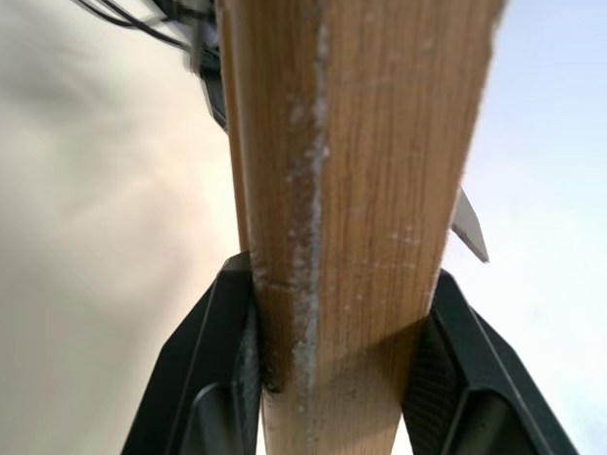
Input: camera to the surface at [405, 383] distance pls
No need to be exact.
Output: Close to 7 cm.
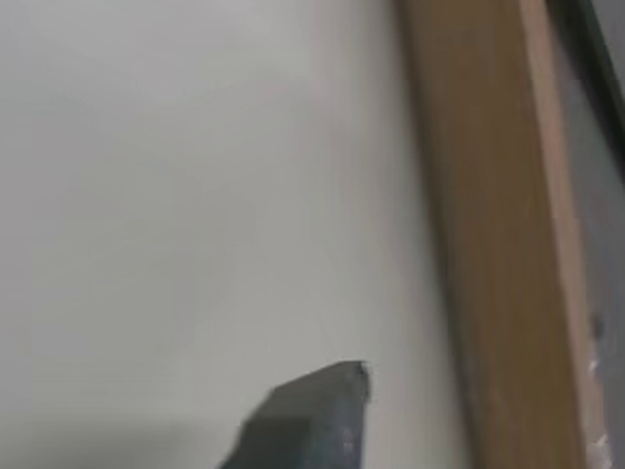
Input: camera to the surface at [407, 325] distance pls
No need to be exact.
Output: Close to 16 cm.
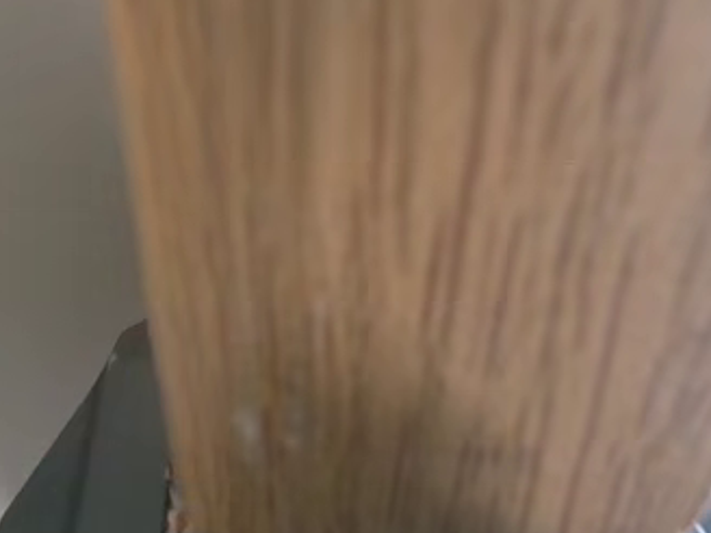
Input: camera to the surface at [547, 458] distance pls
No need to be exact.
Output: Close to 5 cm.
